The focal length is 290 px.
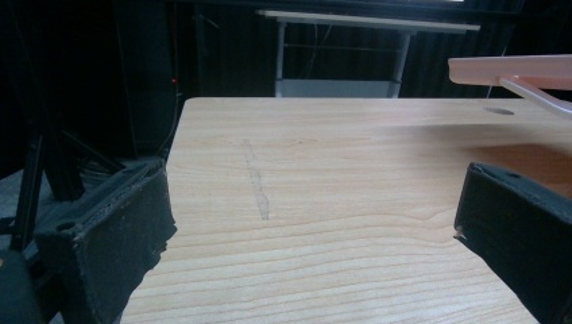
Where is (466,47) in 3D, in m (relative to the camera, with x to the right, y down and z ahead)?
(0.875, -0.556, 1.413)

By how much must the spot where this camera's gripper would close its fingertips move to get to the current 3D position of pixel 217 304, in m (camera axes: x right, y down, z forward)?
(-0.048, 0.072, 0.050)

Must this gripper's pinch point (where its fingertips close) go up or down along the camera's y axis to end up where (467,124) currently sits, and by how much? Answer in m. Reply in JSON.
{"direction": "up", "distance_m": 0.066}

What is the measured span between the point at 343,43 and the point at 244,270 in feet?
4.610

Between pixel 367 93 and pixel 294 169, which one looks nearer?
pixel 294 169

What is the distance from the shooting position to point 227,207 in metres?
0.243

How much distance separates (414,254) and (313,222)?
76 mm

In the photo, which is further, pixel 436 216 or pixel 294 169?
pixel 294 169

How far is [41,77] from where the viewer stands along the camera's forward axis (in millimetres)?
769

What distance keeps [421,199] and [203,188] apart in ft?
0.656

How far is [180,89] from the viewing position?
130.4 cm

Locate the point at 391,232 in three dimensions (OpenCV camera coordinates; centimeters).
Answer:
(8.1, 5.4, 22.5)

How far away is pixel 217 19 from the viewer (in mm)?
1188

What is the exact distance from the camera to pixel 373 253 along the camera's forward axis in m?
0.205

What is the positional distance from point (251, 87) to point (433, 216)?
1.208 m

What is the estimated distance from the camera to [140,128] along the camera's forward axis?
136.3 centimetres

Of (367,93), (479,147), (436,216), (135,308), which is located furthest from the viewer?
(367,93)

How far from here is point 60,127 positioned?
2.793ft

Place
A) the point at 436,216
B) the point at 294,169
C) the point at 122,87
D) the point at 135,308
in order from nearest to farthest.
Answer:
1. the point at 135,308
2. the point at 436,216
3. the point at 294,169
4. the point at 122,87

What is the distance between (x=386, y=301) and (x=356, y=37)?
1432 millimetres

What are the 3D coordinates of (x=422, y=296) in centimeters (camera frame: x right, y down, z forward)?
(8.2, 8.0, 17.4)

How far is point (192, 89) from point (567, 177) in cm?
128.2

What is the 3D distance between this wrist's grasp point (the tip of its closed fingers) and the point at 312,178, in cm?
17.7

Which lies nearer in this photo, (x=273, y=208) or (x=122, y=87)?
(x=273, y=208)

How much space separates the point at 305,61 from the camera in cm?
141.2

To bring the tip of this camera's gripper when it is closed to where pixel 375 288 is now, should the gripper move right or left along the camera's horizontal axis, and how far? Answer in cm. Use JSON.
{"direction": "right", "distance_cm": 4.5}

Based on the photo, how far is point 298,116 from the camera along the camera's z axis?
1.478 feet
